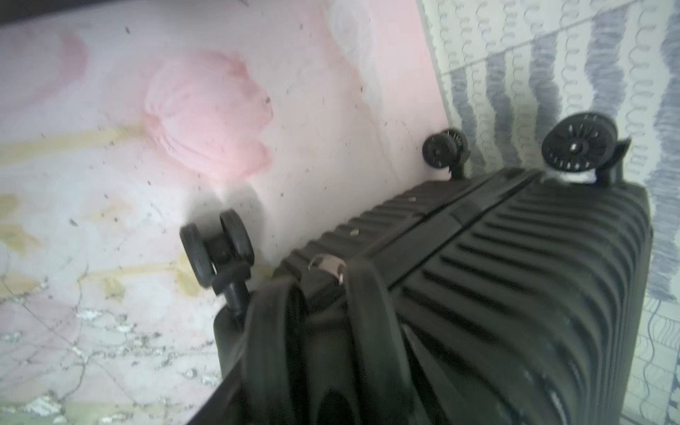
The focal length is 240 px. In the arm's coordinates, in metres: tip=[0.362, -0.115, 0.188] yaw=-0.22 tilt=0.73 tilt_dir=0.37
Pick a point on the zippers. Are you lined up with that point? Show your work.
Zippers: at (468, 211)
Going straight down, the gripper lands at: (247, 263)
Gap right in the image ≈ 0.160 m
Gap up in the image ≈ 0.036 m
Image right, in the arm's axes = (cos(yaw), sin(yaw)) = (cos(-0.22), sin(-0.22)) = (0.976, -0.218)
Image up, in the arm's axes = (-sin(yaw), cos(yaw)) = (0.218, 0.976)
Move = gap right * image right + gap up * image up = 0.160 * (0.976, -0.218) + 0.036 * (0.218, 0.976) = (0.164, 0.000) m
Goal = tip + move = (0.362, -0.115) + (0.164, 0.000) = (0.526, -0.115) m
Length of the move = sqrt(0.164^2 + 0.000^2) = 0.164 m
Lined up (within 0.02 m)? 0.164 >= 0.02, so no
